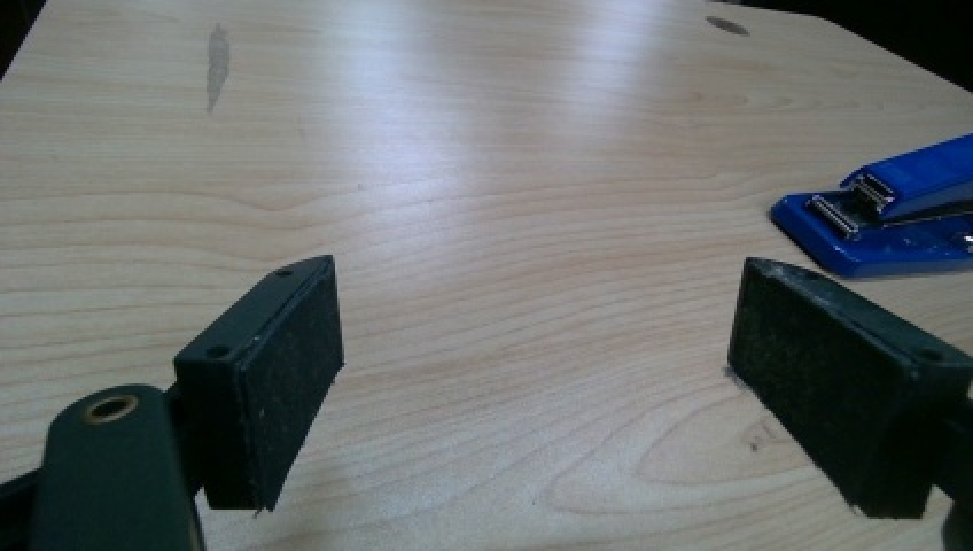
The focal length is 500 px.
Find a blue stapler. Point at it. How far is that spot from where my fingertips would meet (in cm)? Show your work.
Where the fingertips would meet: pixel (529, 308), depth ≈ 11.4 cm
Blue stapler: pixel (886, 226), depth ≈ 22.6 cm
Forward = object depth − fingertip depth = 22.6 − 11.4 = 11.2 cm
Right of the fingertips ≈ 17.4 cm
Down from the fingertips ≈ -3.0 cm
Total distance = √(forward² + right² + down²) = √(11.2² + 17.4² + (-3.0)²) = 20.9 cm
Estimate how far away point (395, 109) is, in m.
0.24
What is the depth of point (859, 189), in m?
0.22
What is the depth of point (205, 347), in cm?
6.7
